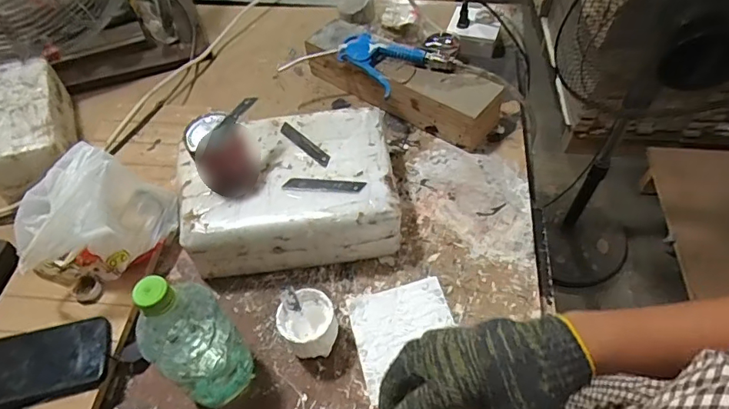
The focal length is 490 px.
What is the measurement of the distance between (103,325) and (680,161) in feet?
5.494

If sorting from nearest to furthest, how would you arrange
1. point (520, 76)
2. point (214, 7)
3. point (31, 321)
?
point (31, 321)
point (520, 76)
point (214, 7)

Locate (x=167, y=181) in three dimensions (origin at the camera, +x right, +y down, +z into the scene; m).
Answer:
(-0.286, -0.034, 0.712)

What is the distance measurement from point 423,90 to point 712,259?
118.3cm

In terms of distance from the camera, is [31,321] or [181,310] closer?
[181,310]

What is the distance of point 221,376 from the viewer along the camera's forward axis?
1.662 ft

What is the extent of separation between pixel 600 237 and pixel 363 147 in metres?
1.170

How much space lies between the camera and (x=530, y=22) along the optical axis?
2.162m

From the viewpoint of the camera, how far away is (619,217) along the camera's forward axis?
1588 millimetres

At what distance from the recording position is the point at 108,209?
1.904 feet

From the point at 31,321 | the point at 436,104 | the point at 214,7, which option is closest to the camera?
the point at 31,321

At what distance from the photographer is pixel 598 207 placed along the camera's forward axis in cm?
158.7

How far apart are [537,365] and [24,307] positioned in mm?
592

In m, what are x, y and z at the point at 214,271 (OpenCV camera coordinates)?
(-0.193, 0.085, 0.631)

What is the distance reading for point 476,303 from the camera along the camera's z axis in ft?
1.955

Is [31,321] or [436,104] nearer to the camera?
[31,321]

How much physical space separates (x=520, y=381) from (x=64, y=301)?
1.768 feet

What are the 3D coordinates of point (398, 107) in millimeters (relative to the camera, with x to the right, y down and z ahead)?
(54, -154, 777)

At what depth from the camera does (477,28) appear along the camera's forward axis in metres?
0.850

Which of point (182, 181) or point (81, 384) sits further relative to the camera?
point (182, 181)

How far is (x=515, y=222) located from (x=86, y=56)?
790mm

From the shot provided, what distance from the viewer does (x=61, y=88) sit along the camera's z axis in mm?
830

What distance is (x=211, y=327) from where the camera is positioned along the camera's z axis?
1.521ft
